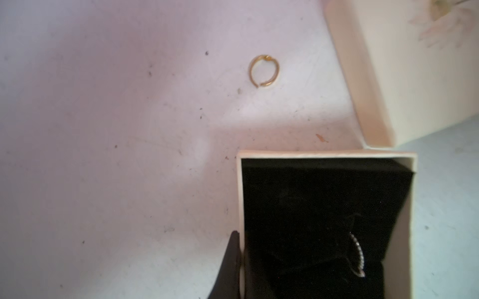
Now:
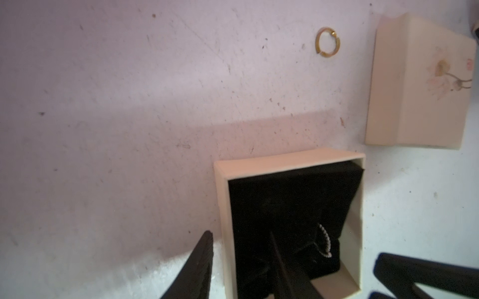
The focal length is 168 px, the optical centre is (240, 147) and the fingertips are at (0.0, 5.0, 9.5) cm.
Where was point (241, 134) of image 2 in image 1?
[211, 201]
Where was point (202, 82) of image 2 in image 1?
[164, 174]
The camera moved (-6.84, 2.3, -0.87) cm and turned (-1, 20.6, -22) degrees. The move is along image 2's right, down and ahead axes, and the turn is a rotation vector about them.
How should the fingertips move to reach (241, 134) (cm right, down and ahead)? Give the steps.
In image 1: (211, 201)
Lens distortion: small
With the camera's turn undone = (211, 201) rotated by (1, -20.6, 22) degrees = (121, 177)
Disparity in x = 121 - 241 = -120 px
Pixels from centre = 121 - 240 = -119 px
Depth = (focal length * move right - pixels from centre * move ahead) / disparity = (168 * (-6.84) - (-119) * (-0.87)) / (-120) = (-1149.12 - 103.53) / (-120) = -1252.65 / (-120) = 10.4 cm
Right of the camera = (x - centre x) * depth / focal length = (241 - 240) * 10.4 / 168 = 0.1 cm
Down from the camera = (y - centre y) * depth / focal length = (134 - 147) * 10.4 / 168 = -0.8 cm
From the fingertips = (right, down, depth) - fingertips = (0.1, -0.8, 10.4) - (0.0, 5.0, 9.5) = (0.1, -5.8, 0.9) cm
If I closed now, would that point be between the fingertips? no
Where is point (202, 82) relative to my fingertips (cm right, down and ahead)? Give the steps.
In image 1: (164, 174)
Lens distortion: small
With the camera's turn undone = (164, 174) rotated by (1, -20.6, 22) degrees = (68, 125)
Disparity in x = 68 - 202 = -134 px
Pixels from centre = 68 - 240 = -172 px
Depth = (focal length * move right - pixels from centre * move ahead) / disparity = (168 * (-6.84) - (-172) * (-0.87)) / (-134) = (-1149.12 - 149.64) / (-134) = -1298.76 / (-134) = 9.7 cm
Right of the camera ≈ -2.2 cm
Down from the camera ≈ -3.5 cm
From the fingertips = (right, down, depth) - fingertips = (-2.2, -3.5, 9.7) - (0.0, 5.0, 9.5) = (-2.2, -8.5, 0.2) cm
If I closed now, would that point be between the fingertips? no
